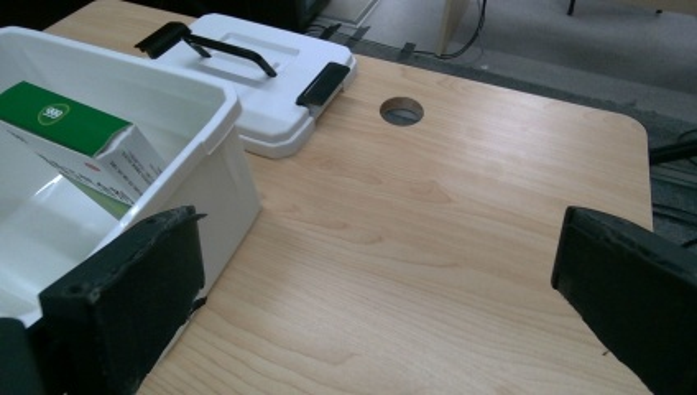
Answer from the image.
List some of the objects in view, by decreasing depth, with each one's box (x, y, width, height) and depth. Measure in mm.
- white plastic bin: [0, 28, 260, 298], 322 mm
- green and white box: [0, 81, 166, 125], 180 mm

